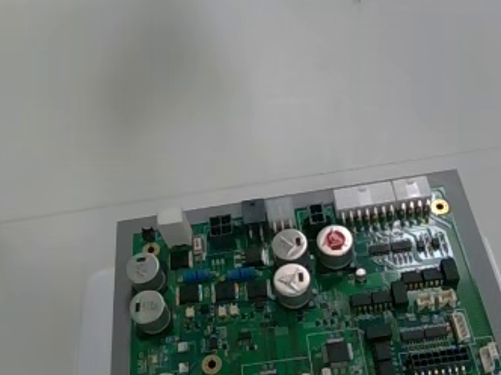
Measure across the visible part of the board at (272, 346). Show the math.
Physical span ≈ 17.1 cm
Edge pixels: (130, 362), (488, 322)
Apparent span = √((488 − 130)² + (362 − 322)²) = 360 px
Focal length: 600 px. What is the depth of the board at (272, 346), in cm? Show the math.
Depth = focal length × physical span / apparent span = 600 × 17.1 / 360 = 28.5 cm
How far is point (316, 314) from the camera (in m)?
0.291
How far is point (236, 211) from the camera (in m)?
0.331
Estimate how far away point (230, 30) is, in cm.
64.5
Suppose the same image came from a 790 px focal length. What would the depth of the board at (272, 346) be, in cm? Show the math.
Depth = focal length × physical span / apparent span = 790 × 17.1 / 360 = 37.5 cm
